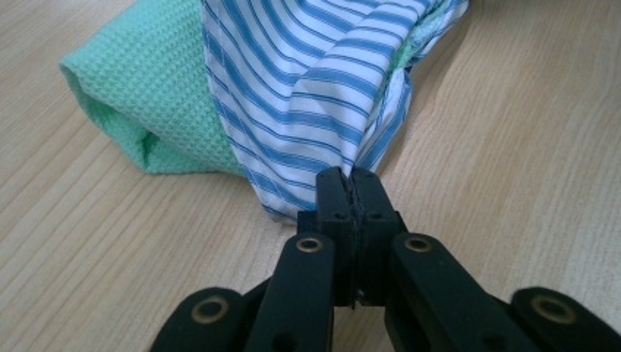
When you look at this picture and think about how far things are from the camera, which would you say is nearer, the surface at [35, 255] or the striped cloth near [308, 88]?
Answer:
the striped cloth near [308, 88]
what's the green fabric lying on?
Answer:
the green fabric is lying on a light wood-grain surface.
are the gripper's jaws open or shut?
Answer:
shut, or nearly so
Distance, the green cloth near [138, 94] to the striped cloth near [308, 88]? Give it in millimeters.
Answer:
approx. 58 millimetres
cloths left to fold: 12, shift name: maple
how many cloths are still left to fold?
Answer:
12 cloths
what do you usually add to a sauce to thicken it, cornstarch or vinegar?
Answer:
cornstarch
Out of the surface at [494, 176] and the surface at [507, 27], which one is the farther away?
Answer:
the surface at [507, 27]
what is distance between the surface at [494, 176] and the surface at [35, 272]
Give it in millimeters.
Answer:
approx. 177 millimetres
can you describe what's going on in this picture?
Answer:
a black gripper reaches in from the bottom with its jaws together at the tip of a blue and white striped cloth. a textured mint green cloth lies bunched up with it, and both are on a pale wood-grain surface.
